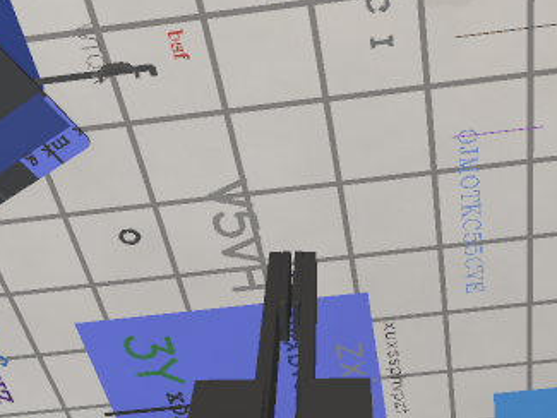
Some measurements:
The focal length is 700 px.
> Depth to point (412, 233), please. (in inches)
about 9.9in
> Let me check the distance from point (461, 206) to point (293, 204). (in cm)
about 5.9cm
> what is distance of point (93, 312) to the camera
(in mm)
about 282mm
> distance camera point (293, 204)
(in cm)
about 24.7cm
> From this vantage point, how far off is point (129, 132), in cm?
about 23.4cm
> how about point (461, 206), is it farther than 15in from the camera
no
